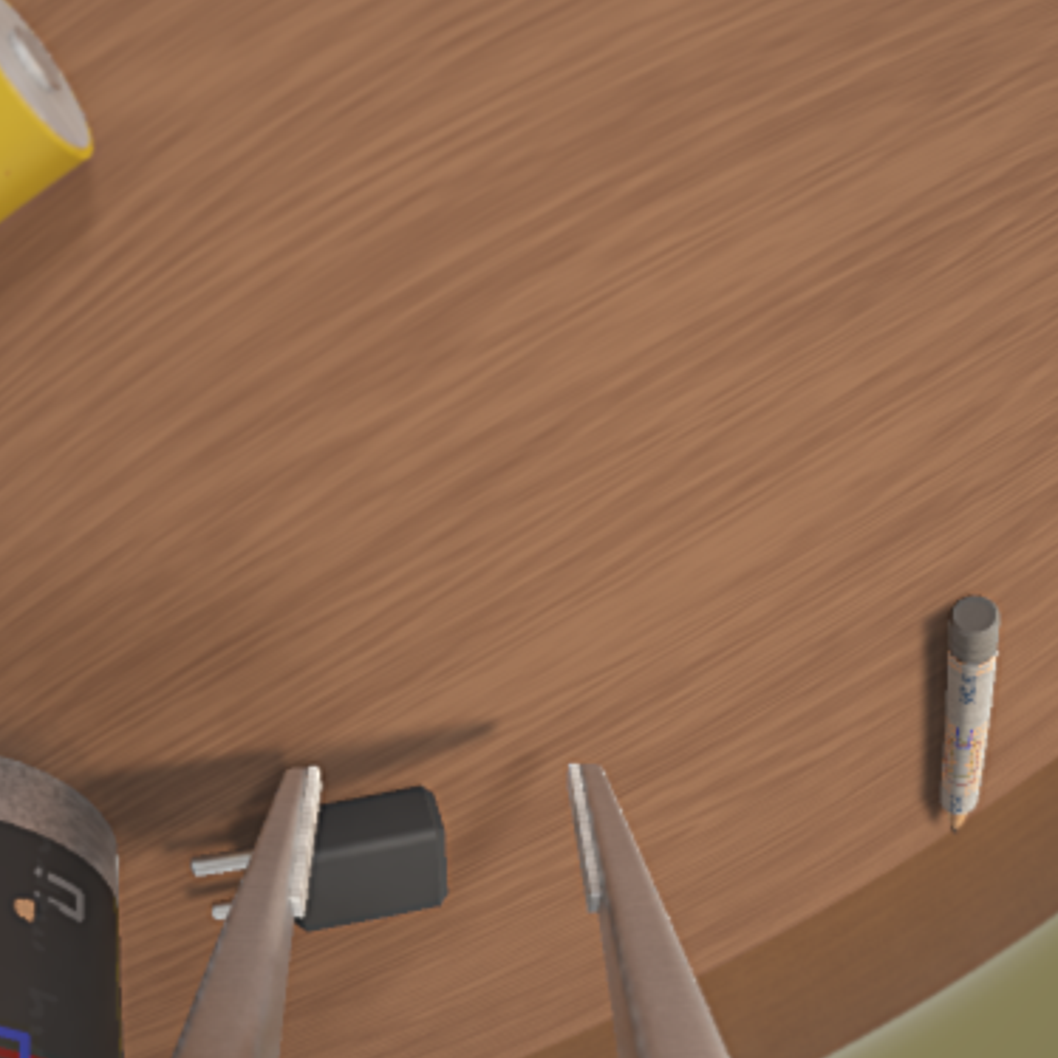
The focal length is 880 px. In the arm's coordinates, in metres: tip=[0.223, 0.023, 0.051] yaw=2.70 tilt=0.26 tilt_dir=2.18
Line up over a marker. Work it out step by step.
Marker: at (968, 702)
Where the gripper would land: (428, 724)
Error right in the image ≈ 0.145 m
Error up in the image ≈ -0.023 m (measured in the arm's xy plane; from this camera angle, the point appears above the landing spot)
Image right, in the arm's axes = (cos(yaw), sin(yaw)) = (cos(2.70), sin(2.70)) = (-0.904, 0.427)
Image up, in the arm's axes = (-sin(yaw), cos(yaw)) = (-0.427, -0.904)
Move = error right × image right + error up × image up = 0.145 × (-0.904, 0.427) + (-0.023) × (-0.427, -0.904) = (-0.121, 0.083) m
Target = tip + move = (0.223, 0.023) + (-0.121, 0.083) = (0.102, 0.106) m
Length of the move = √((-0.121)² + 0.083²) = 0.147 m
Lined up before moving (within 0.02 m)? 0.147 ≥ 0.02, so no
